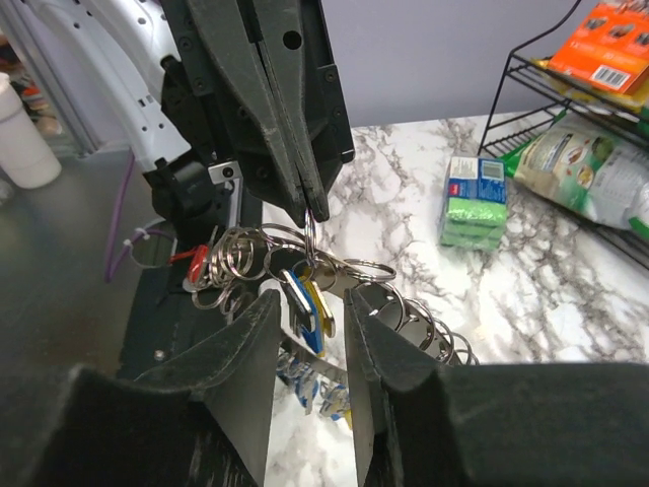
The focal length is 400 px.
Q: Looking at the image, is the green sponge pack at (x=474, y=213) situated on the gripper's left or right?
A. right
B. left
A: A.
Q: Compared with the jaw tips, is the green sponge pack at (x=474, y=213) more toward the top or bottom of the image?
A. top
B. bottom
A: A.
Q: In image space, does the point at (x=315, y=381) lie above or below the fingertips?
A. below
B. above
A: A.
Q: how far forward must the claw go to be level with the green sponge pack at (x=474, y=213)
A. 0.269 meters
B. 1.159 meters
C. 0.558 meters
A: A.
